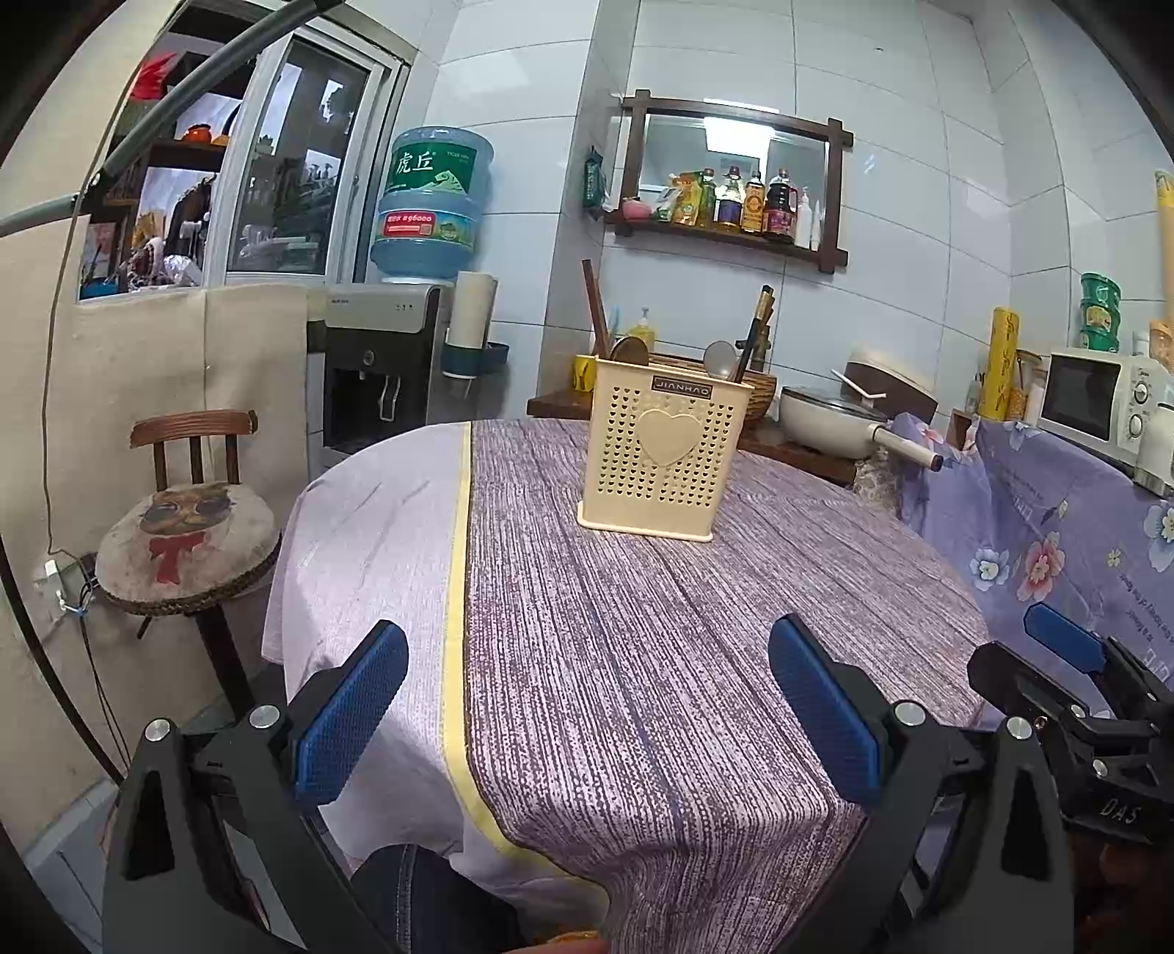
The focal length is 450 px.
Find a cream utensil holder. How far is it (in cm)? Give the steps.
Pixel: (663, 459)
Edge pixels: (589, 441), (731, 460)
Apparent size = sqrt((731 - 589)^2 + (460 - 441)^2) = 143 px
Actual size: about 12.9 cm
Distance from the camera = focal length * actual size / apparent size = 450 * 12.9 / 143 = 40.6 cm
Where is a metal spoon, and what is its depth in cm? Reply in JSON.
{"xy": [719, 359], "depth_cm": 41.5}
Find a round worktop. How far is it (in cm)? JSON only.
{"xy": [660, 660], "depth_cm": 25.2}
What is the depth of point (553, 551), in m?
0.363
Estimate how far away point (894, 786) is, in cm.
4.7
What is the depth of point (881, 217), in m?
1.012
